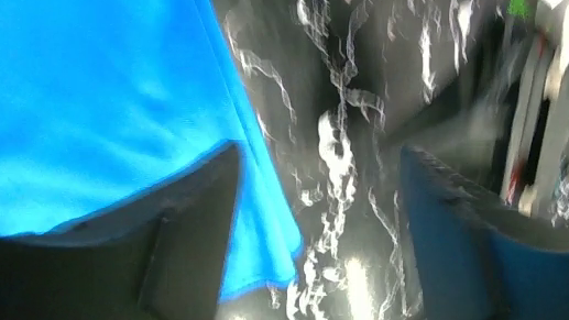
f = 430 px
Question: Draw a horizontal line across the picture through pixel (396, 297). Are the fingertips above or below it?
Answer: In the picture, the fingertips are above pixel (396, 297).

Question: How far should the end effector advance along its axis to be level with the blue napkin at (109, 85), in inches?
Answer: Around 3 in to go.

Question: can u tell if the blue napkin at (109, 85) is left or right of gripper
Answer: Going by the photo, left.

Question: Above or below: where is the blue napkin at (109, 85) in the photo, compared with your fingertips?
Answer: In the photo, the blue napkin at (109, 85) is above the fingertips.

